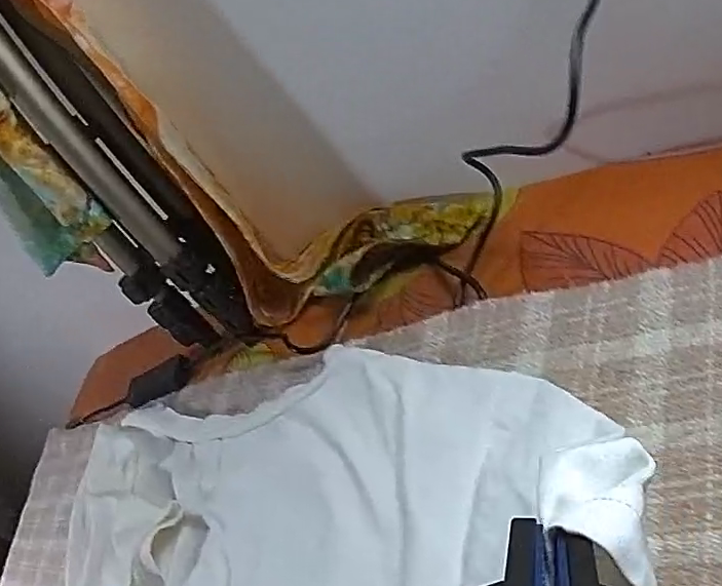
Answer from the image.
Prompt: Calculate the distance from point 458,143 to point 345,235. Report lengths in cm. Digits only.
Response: 8.6

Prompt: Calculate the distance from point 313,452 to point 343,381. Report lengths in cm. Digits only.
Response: 3.4

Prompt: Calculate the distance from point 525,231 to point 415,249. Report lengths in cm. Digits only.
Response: 5.9

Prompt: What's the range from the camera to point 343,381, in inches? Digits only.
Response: 11.1

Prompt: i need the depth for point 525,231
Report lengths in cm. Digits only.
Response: 28.5

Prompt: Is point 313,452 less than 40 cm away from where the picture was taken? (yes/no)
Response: yes

